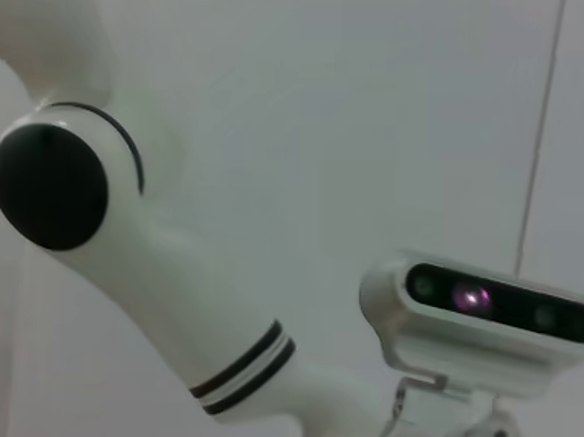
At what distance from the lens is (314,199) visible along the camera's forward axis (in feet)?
2.365

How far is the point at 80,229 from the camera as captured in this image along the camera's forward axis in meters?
0.418

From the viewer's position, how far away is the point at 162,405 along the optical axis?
74.4 centimetres

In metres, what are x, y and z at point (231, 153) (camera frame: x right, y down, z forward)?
(-0.047, -0.050, 0.718)

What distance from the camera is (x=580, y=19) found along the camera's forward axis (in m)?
0.693

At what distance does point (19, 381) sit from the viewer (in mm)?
743

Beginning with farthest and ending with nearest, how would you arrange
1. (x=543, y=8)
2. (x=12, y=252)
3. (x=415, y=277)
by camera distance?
(x=12, y=252) > (x=543, y=8) > (x=415, y=277)

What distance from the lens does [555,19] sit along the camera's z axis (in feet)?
2.281

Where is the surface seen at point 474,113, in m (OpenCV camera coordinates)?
(0.140, -0.080, 0.707)

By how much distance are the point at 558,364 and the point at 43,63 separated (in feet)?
0.895

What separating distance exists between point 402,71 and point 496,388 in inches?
13.56

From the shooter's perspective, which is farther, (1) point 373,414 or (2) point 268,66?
(2) point 268,66

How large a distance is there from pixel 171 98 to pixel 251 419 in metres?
0.324

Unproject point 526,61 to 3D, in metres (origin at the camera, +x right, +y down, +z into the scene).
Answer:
(0.177, -0.118, 0.699)

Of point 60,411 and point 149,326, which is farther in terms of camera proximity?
point 60,411

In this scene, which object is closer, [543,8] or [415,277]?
[415,277]

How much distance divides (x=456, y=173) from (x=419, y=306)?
34.4cm

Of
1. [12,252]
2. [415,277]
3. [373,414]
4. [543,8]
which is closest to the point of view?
[415,277]

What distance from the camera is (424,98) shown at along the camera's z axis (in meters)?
0.707

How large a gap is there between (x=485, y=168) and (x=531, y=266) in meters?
0.085

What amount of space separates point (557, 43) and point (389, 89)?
13.0 cm

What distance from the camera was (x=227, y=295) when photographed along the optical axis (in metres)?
0.451

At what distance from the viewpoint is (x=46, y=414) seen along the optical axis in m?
0.745
